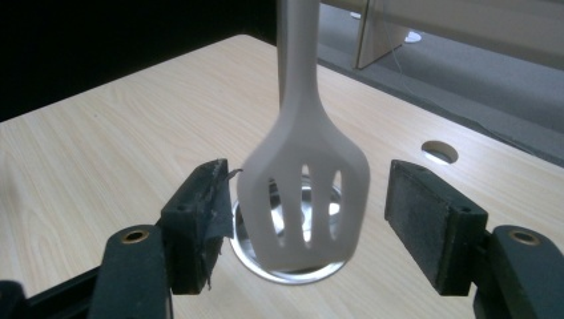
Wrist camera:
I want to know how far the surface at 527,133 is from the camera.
153.8 centimeters
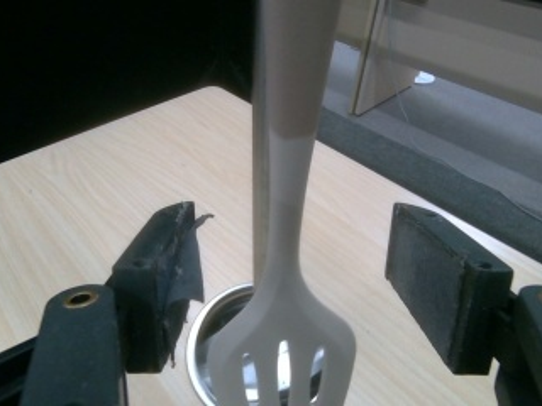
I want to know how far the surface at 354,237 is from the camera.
47.3 centimeters
